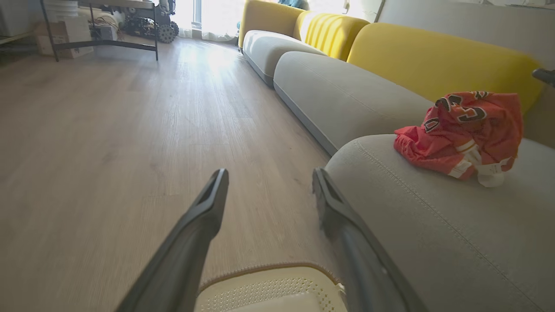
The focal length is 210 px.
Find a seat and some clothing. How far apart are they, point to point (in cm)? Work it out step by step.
Seat: pixel (433, 225), depth ≈ 36.2 cm
Clothing: pixel (464, 130), depth ≈ 40.4 cm
Gap in the image plane ≈ 20.1 cm
Depth gap = 40.4 - 36.2 = 4.2 cm
Total distance = √(gap in the image plane² + depth gap²) = √(20.1² + 4.2²) = 20.5 cm
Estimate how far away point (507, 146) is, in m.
0.38
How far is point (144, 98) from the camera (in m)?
1.29
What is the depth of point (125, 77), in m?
1.52
